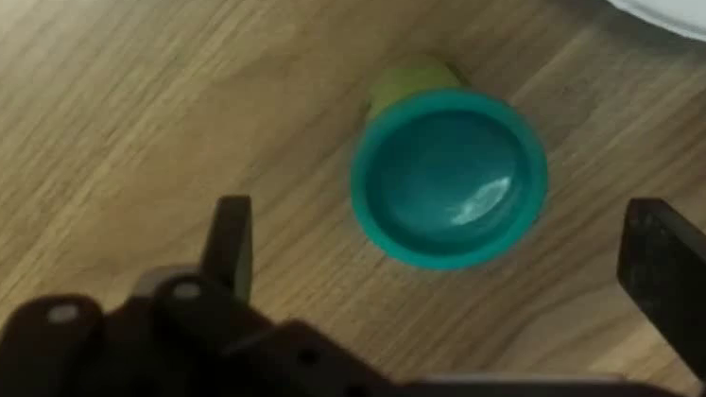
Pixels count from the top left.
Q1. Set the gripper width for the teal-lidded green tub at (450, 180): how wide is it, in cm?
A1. I'd put it at 5.2 cm.

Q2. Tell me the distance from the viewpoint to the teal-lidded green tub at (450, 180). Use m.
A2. 0.183 m.

